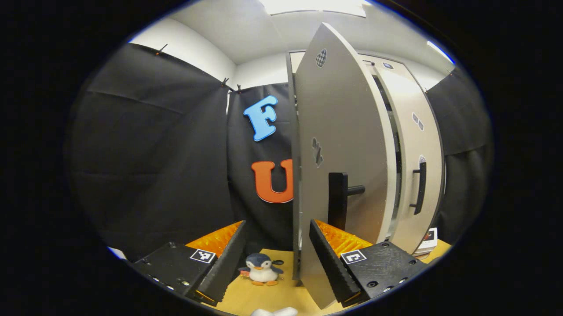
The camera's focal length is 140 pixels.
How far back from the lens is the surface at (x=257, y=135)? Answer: 89.7 centimetres
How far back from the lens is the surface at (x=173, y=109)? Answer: 49.7 centimetres
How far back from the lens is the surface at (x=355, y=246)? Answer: 7.4 centimetres
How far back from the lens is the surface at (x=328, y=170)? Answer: 21.4 centimetres
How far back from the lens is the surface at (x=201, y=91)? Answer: 64.0 centimetres
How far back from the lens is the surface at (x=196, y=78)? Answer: 57.9 centimetres
